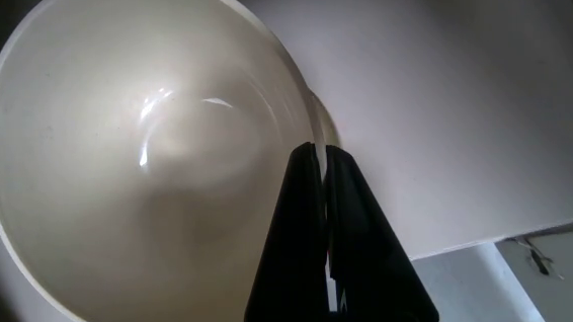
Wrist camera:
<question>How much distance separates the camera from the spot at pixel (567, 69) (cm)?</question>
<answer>Around 19.8 cm.</answer>
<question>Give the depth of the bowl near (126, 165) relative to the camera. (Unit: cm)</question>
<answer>Around 18.9 cm.</answer>
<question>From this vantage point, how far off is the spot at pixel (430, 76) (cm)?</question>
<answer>Around 22.3 cm.</answer>
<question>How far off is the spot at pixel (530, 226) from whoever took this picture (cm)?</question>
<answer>Around 18.0 cm.</answer>
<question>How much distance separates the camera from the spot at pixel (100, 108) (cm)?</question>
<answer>Around 18.0 cm.</answer>
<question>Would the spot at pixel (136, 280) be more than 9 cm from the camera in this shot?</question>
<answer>Yes.</answer>
